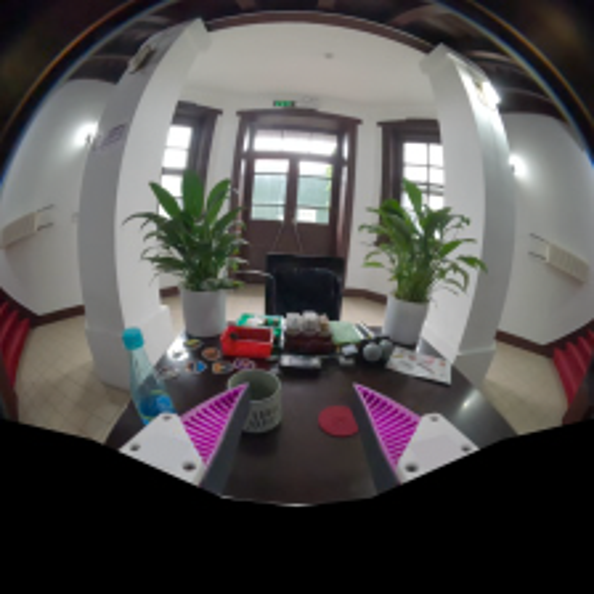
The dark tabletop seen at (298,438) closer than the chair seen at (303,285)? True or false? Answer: True
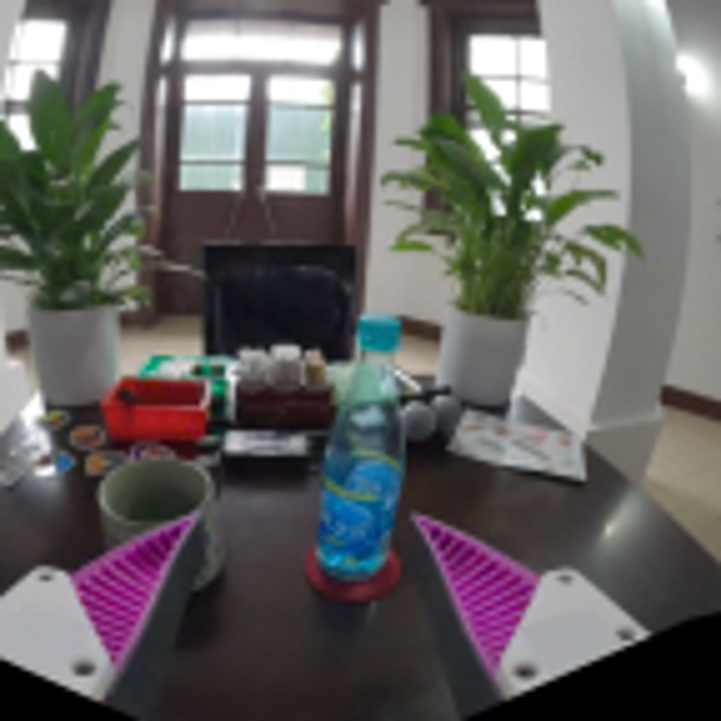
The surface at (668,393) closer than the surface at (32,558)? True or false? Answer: False
